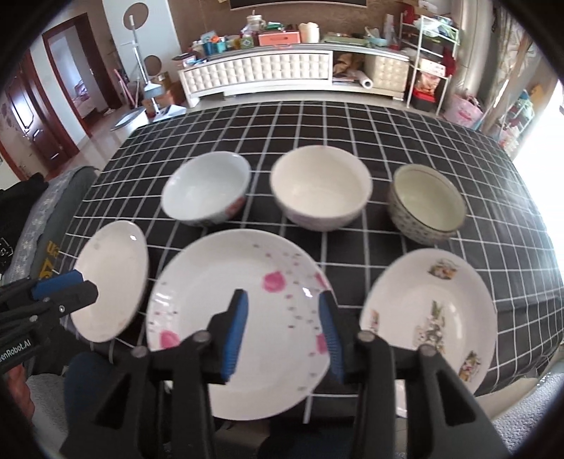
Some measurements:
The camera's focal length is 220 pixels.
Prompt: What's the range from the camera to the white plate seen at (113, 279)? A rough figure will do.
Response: 24 cm

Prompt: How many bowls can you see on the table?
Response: Three bowls

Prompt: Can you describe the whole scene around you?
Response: In front of me is a table covered with a dark cloth with a white grid pattern, holding a row of bowls at the back and plates nearer to me, some with floral designs. My two blue-tipped gripper fingers are open over the large plate in the middle, and they aren't holding anything. Behind the table are a long white cabinet with assorted items on top, a white shelf rack and a doorway on the left.

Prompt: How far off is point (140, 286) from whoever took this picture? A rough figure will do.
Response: 22 cm

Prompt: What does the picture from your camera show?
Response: Bowls and plates are set out on a table with a black-and-white grid cloth, with my gripper's blue-tipped fingers in the foreground and a room behind.

